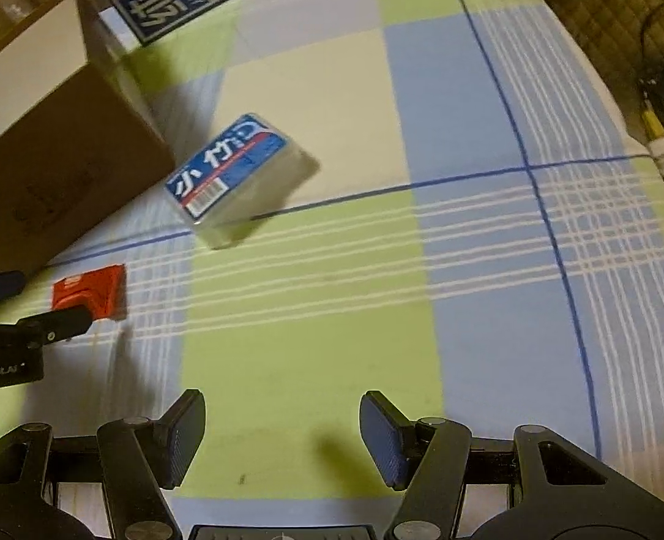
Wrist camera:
Along the camera's viewing axis, the surface at (608, 405) is 7.5 inches out.
Of the surface at (470, 45) and the surface at (653, 114), the one sitting further away is the surface at (653, 114).
Of the surface at (601, 189) and the surface at (538, 30), the one with the larger depth is the surface at (538, 30).
In this image, the depth of the surface at (278, 91) is roughly 13.8 inches.
Seen from the camera, the surface at (125, 408) lies at a depth of 10.2 inches.
